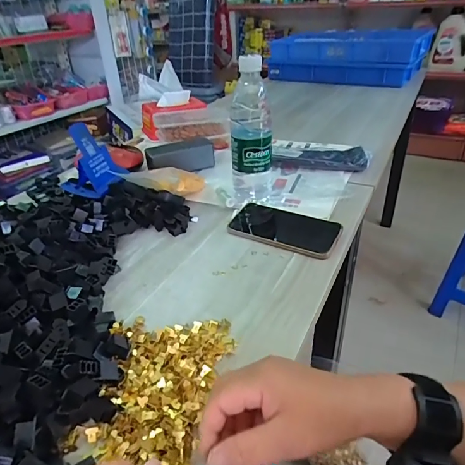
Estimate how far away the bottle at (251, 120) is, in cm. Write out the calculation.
Edge pixels: (248, 54), (253, 199)
True size ≈ 22.3 cm
Apparent size = √((253 − 248)² + (199 − 54)²) = 145 px
Focal length ≈ 380 px
Depth = focal length × true size ÷ apparent size = 380 × 22.3 ÷ 145 = 58.4 cm
